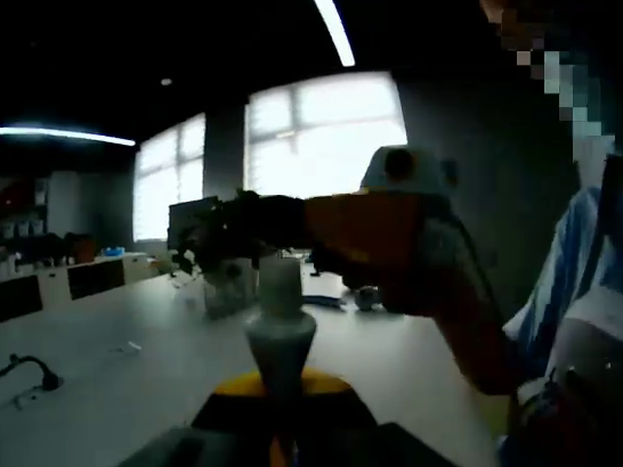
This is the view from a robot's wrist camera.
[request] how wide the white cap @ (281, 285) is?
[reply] 1.4 centimeters
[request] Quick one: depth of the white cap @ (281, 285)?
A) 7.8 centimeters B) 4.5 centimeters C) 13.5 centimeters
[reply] A
